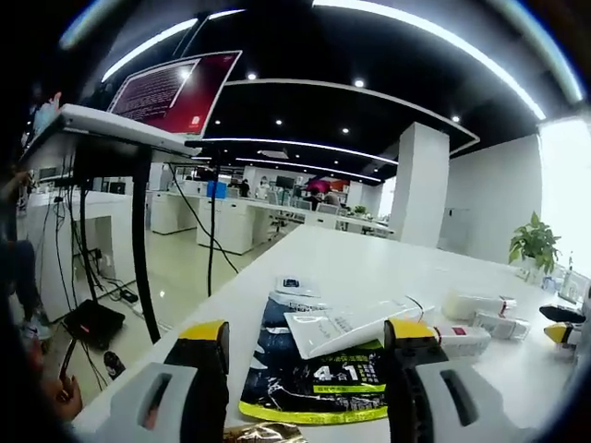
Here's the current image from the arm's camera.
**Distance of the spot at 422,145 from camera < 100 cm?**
no

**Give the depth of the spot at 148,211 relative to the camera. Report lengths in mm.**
about 2674 mm

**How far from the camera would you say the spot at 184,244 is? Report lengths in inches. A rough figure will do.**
about 97 in

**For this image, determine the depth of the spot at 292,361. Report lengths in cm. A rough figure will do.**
about 13 cm

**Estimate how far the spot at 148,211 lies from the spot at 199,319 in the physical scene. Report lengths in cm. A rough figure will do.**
about 373 cm

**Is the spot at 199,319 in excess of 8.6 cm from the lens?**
yes

